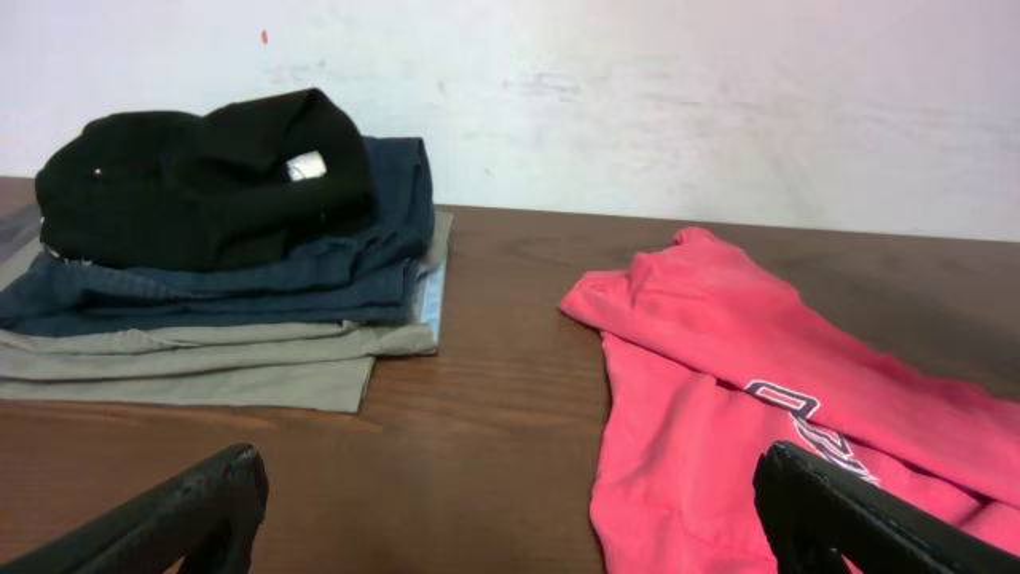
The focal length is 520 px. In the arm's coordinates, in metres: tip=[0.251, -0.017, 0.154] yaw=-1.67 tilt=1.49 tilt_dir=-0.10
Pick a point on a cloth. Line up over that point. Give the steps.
Cloth: at (164, 174)
Where the gripper would land: below the image
Error right in the image ≈ -0.251 m
Error up in the image ≈ 0.300 m
Image right, in the arm's axes = (cos(yaw), sin(yaw)) = (cos(-1.67), sin(-1.67)) = (-0.099, -0.995)
Image up, in the arm's axes = (-sin(yaw), cos(yaw)) = (0.995, -0.099)
Move = error right × image right + error up × image up = -0.251 × (-0.099, -0.995) + 0.300 × (0.995, -0.099) = (0.323, 0.220) m
Goal = tip + move = (0.251, -0.017) + (0.323, 0.220) = (0.574, 0.203) m
Length of the move = √(0.323² + 0.220²) = 0.391 m
Lined up before moving (within 0.02 m)? 0.391 ≥ 0.02, so no
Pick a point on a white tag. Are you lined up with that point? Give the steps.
White tag: at (306, 168)
Where the gripper would land: below the image
Error right in the image ≈ -0.163 m
Error up in the image ≈ 0.344 m
Image right, in the arm's axes = (cos(yaw), sin(yaw)) = (cos(-1.67), sin(-1.67)) = (-0.099, -0.995)
Image up, in the arm's axes = (-sin(yaw), cos(yaw)) = (0.995, -0.099)
Move = error right × image right + error up × image up = -0.163 × (-0.099, -0.995) + 0.344 × (0.995, -0.099) = (0.358, 0.128) m
Goal = tip + move = (0.251, -0.017) + (0.358, 0.128) = (0.609, 0.111) m
Length of the move = √(0.358² + 0.128²) = 0.380 m
Lined up (within 0.02 m)? 0.380 ≥ 0.02, so no
